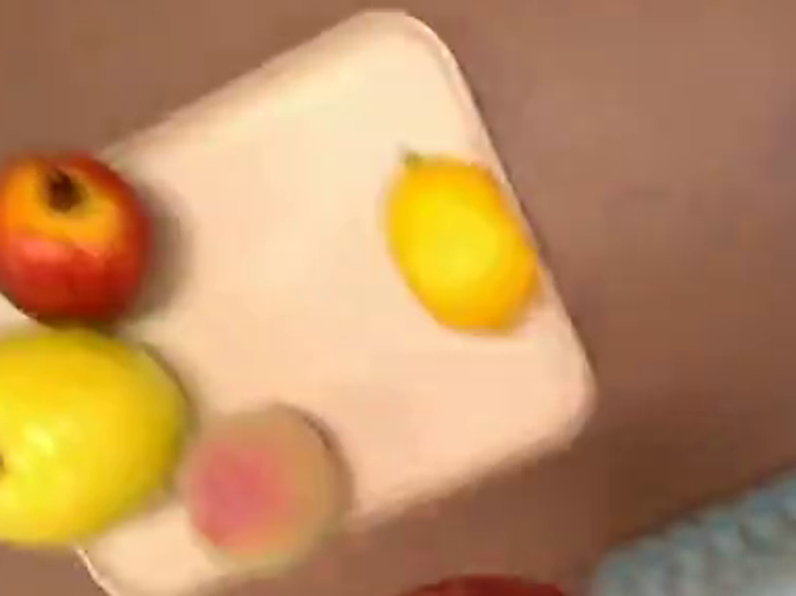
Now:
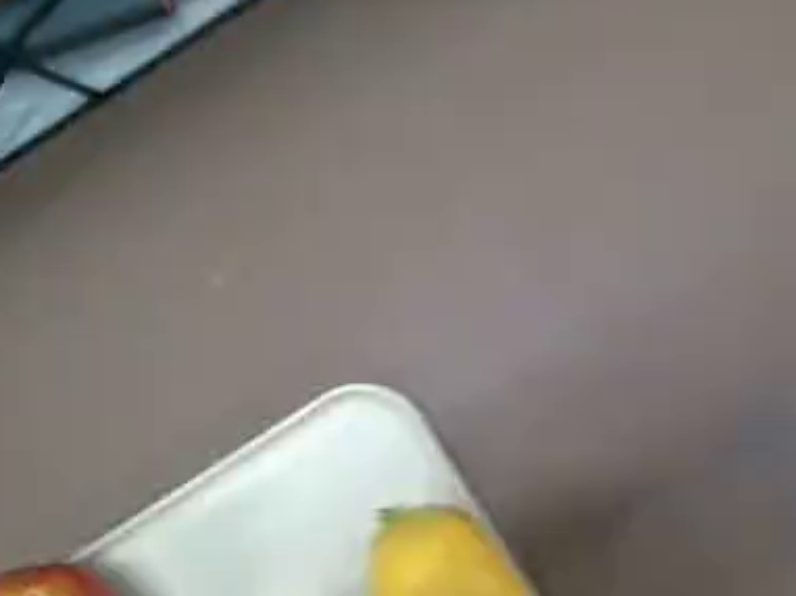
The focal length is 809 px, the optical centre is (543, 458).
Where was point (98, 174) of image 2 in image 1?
out of view
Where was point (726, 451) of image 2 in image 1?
[762, 144]
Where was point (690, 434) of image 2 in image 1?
[728, 121]
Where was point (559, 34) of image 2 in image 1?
out of view
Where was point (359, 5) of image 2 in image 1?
out of view
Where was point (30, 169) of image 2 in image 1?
out of view
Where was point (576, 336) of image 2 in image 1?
out of view
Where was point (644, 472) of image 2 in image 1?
[674, 155]
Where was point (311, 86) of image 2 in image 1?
out of view
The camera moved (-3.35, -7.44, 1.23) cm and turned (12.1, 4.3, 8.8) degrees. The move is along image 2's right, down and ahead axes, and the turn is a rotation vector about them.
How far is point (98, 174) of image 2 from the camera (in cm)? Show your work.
Match in image 1: out of view, so can't triangulate
Depth by eye ≈ 38.1 cm
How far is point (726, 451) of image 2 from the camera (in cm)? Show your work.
Match in image 1: (762, 144)
Lens distortion: small
Corrected for the turn = (762, 144) rotated by (-12.1, -4.3, -8.8) degrees = (653, 308)
Shift in y = 308 − 451 = -143 px
Pixels from centre = 308 − 458 = -150 px
Depth = (focal length × move down − pixels from centre × move ahead) / shift = (809 × (-7.44) − (-150) × 1.23) / (-143) = (-6018.96 − (-184.5)) / (-143) = -5834.46 / (-143) = 40.8 cm
